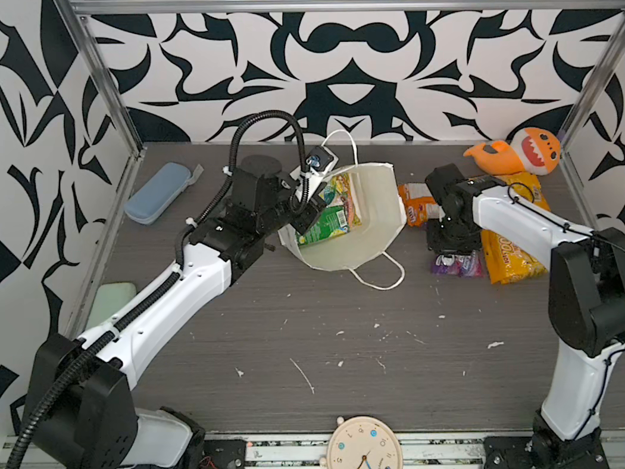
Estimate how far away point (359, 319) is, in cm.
92.7
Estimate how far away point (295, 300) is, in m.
0.95
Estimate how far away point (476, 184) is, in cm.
72.1
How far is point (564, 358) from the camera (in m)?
0.59
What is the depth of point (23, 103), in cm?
83.5
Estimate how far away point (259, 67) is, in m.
1.10
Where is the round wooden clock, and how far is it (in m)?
(358, 446), 0.749 m
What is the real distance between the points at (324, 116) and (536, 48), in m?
0.54
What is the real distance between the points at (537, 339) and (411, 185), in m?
0.43
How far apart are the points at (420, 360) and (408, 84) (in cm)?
65.7
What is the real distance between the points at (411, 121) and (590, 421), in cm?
80.4
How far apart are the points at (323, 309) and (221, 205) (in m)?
0.41
